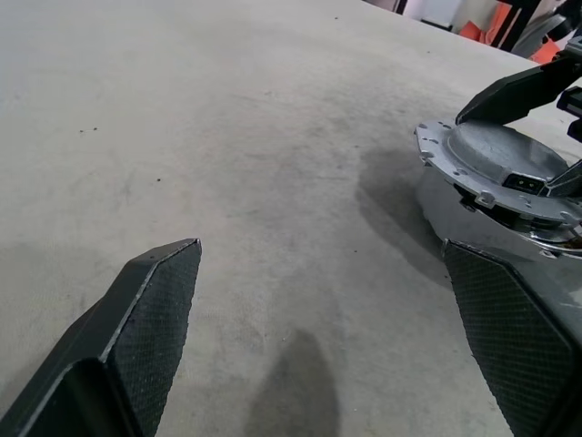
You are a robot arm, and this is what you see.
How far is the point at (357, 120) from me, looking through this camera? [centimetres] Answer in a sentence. It's about 25.2 centimetres away.
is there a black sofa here No.
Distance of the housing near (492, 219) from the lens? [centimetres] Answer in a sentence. Its depth is about 14.8 centimetres.
